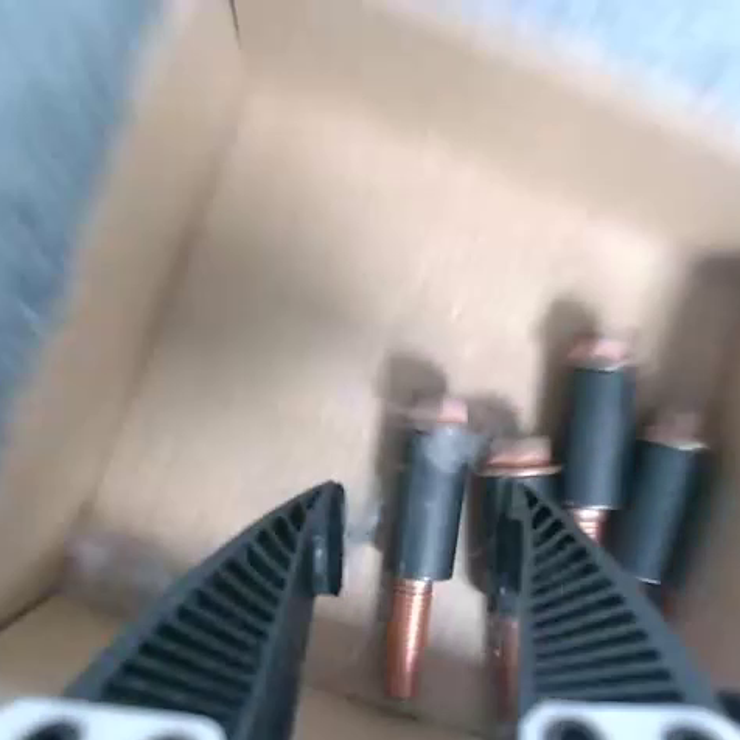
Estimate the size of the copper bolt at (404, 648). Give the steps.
Physical size ≈ 2.9 cm
Endpoints: (399, 699), (413, 580)
Size in pixels = √((413 − 399)² + (699 − 580)²) = 120 px
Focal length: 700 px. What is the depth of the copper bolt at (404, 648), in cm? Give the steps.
Distance from the camera = focal length × physical size / size in pixels = 700 × 2.9 / 120 = 16.9 cm
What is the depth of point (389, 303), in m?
0.183
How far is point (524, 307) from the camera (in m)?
0.187
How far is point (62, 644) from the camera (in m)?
0.150
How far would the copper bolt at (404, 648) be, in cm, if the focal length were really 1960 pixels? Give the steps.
Distance from the camera = focal length × physical size / size in pixels = 1960 × 2.9 / 120 = 47.4 cm
